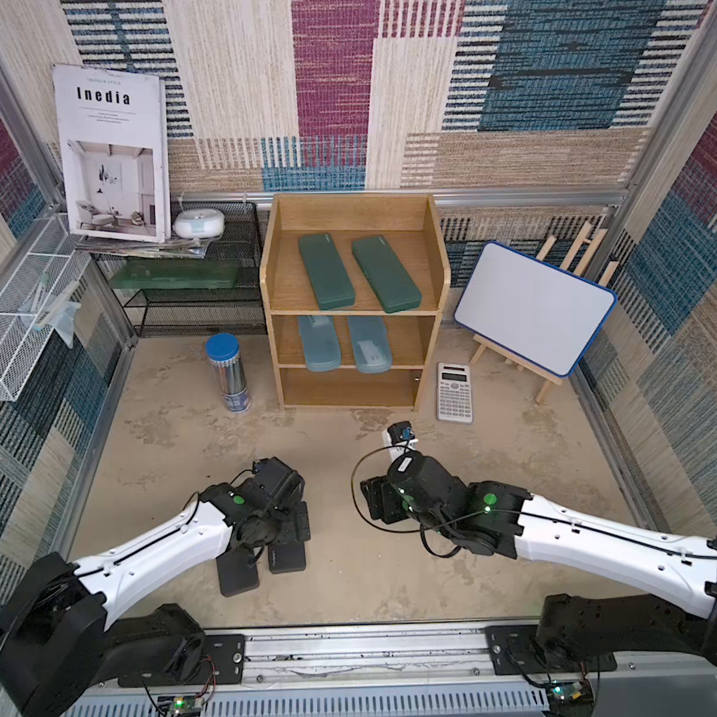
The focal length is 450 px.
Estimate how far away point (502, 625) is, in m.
0.774
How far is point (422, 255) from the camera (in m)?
0.921
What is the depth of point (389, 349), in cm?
93.0
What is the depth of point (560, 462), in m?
0.980
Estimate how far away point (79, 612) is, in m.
0.413
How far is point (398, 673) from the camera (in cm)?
74.2
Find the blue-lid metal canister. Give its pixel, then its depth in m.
(222, 350), 0.920 m
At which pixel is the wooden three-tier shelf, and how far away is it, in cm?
(356, 285), 85.5 cm
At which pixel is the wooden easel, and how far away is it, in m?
(606, 272), 0.910 m
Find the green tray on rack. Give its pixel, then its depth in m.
(134, 272), 1.012 m
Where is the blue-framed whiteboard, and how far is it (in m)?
(553, 316), 0.944 m
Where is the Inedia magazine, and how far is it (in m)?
(116, 125), 0.775 m
